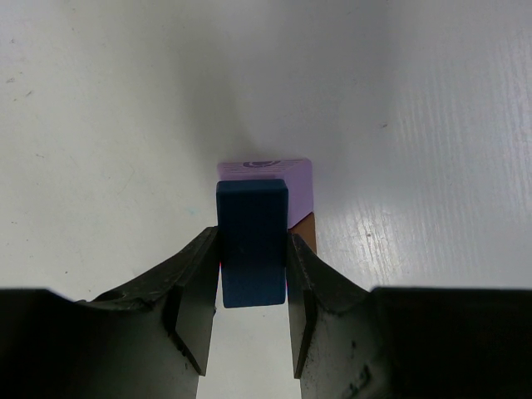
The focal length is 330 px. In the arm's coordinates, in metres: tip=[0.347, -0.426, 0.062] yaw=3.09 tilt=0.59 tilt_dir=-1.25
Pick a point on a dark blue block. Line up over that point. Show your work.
Dark blue block: pixel (252, 205)
Where the gripper would land: (252, 238)
Error right in the image ≈ 0.003 m
Error up in the image ≈ 0.019 m
Image right, in the arm's axes = (cos(yaw), sin(yaw)) = (cos(3.09), sin(3.09)) = (-0.999, 0.052)
Image up, in the arm's axes = (-sin(yaw), cos(yaw)) = (-0.052, -0.999)
Move = error right * image right + error up * image up = 0.003 * (-0.999, 0.052) + 0.019 * (-0.052, -0.999) = (-0.004, -0.019) m
Goal = tip + move = (0.347, -0.426) + (-0.004, -0.019) = (0.343, -0.445) m
Length of the move = sqrt((-0.004)^2 + (-0.019)^2) = 0.019 m
Lined up before moving (within 0.02 m)? 0.019 < 0.02, so yes
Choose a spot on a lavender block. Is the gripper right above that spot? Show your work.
Lavender block: pixel (294, 170)
Where the gripper would land: (252, 238)
Error right in the image ≈ 0.015 m
Error up in the image ≈ 0.027 m
Image right, in the arm's axes = (cos(yaw), sin(yaw)) = (cos(3.09), sin(3.09)) = (-0.999, 0.052)
Image up, in the arm's axes = (-sin(yaw), cos(yaw)) = (-0.052, -0.999)
Move = error right * image right + error up * image up = 0.015 * (-0.999, 0.052) + 0.027 * (-0.052, -0.999) = (-0.016, -0.026) m
Goal = tip + move = (0.347, -0.426) + (-0.016, -0.026) = (0.331, -0.452) m
Length of the move = sqrt((-0.016)^2 + (-0.026)^2) = 0.031 m
Lined up (within 0.02 m)? 0.031 >= 0.02, so no
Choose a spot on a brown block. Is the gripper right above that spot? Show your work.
Brown block: pixel (305, 228)
Where the gripper would land: (252, 238)
Error right in the image ≈ 0.020 m
Error up in the image ≈ -0.005 m (as if seen from straight overhead; perspective puts the point's pixel above the landing spot)
Image right, in the arm's axes = (cos(yaw), sin(yaw)) = (cos(3.09), sin(3.09)) = (-0.999, 0.052)
Image up, in the arm's axes = (-sin(yaw), cos(yaw)) = (-0.052, -0.999)
Move = error right * image right + error up * image up = 0.020 * (-0.999, 0.052) + (-0.005) * (-0.052, -0.999) = (-0.020, 0.006) m
Goal = tip + move = (0.347, -0.426) + (-0.020, 0.006) = (0.327, -0.420) m
Length of the move = sqrt((-0.020)^2 + 0.006^2) = 0.021 m
Lined up (within 0.02 m)? 0.021 >= 0.02, so no
